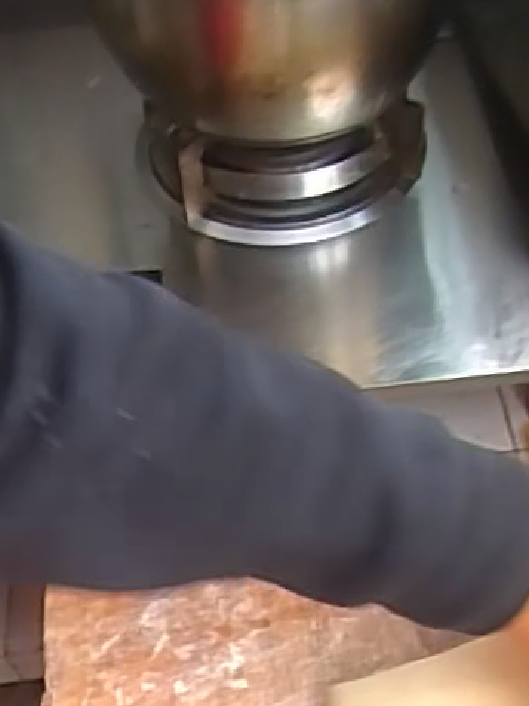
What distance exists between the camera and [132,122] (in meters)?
0.764

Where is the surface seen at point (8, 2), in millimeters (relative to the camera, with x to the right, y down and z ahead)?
(-237, -325, 939)

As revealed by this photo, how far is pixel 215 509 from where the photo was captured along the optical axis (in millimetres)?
338

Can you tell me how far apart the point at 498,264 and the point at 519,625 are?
1.040 feet

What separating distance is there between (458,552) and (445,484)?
2.8 centimetres

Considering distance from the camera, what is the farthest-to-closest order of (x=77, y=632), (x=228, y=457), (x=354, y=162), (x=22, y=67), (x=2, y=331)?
1. (x=22, y=67)
2. (x=354, y=162)
3. (x=77, y=632)
4. (x=228, y=457)
5. (x=2, y=331)

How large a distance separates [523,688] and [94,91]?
0.579 meters

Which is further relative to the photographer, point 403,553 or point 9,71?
point 9,71

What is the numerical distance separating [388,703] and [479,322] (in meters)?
0.253

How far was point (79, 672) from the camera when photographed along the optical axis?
0.558 meters

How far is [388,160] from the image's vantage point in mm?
681

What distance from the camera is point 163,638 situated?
1.860 ft

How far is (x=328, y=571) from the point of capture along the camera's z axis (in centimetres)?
37.2

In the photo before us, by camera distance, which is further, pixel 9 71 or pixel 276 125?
pixel 9 71

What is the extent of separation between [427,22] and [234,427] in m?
0.374

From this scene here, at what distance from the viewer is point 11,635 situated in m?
0.961

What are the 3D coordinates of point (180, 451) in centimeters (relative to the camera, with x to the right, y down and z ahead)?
(-2.9, 3.5, 32.9)

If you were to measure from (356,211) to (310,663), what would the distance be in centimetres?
31.8

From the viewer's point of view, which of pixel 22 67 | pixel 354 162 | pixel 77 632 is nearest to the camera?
pixel 77 632

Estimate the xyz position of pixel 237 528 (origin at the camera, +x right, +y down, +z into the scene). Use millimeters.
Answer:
(-10, 65, 343)

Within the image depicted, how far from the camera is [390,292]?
64.0 centimetres

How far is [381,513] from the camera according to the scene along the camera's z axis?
0.349 m
